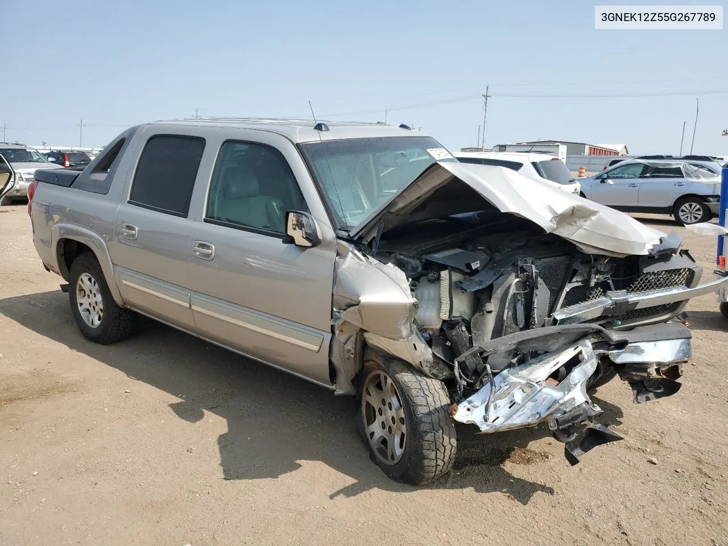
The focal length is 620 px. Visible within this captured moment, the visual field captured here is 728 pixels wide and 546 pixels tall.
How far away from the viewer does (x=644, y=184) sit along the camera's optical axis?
16.0m

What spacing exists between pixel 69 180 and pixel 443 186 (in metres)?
3.98

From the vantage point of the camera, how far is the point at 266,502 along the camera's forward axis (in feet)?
11.2

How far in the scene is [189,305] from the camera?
179 inches

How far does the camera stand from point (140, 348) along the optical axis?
5.73 meters

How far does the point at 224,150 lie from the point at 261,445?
2.05 meters

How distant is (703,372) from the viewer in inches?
203

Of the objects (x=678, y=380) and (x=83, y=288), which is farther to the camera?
(x=83, y=288)

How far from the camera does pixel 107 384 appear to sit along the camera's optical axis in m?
4.95

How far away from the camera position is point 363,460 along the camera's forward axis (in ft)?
12.6

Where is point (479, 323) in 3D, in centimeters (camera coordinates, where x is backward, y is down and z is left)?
(-344, 28, -64)

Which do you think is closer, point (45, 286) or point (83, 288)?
point (83, 288)

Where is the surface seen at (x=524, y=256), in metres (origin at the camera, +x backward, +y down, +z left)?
(-3.64, -0.10, -0.94)

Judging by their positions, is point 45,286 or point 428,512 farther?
point 45,286

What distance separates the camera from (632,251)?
3.66 meters

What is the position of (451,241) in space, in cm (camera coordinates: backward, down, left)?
(-391, -20, -55)

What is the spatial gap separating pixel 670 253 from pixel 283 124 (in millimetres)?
2756

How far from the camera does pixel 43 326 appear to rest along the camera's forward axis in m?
6.34

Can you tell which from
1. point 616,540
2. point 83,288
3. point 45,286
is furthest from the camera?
point 45,286

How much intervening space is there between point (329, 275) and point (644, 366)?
191 centimetres

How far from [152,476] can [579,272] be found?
9.21ft

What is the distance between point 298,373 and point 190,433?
861 millimetres

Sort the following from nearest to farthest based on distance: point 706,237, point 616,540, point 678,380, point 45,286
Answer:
point 616,540
point 678,380
point 45,286
point 706,237
